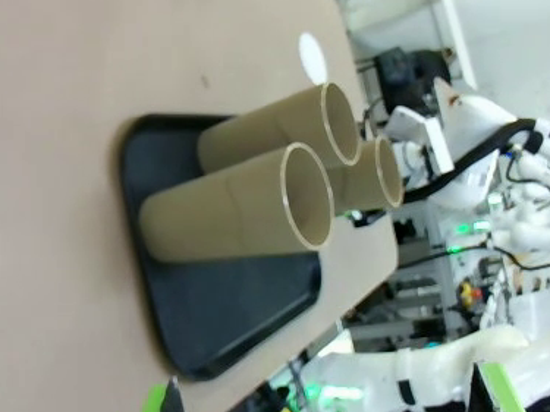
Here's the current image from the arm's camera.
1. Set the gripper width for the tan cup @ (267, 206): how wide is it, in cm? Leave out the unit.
7.2
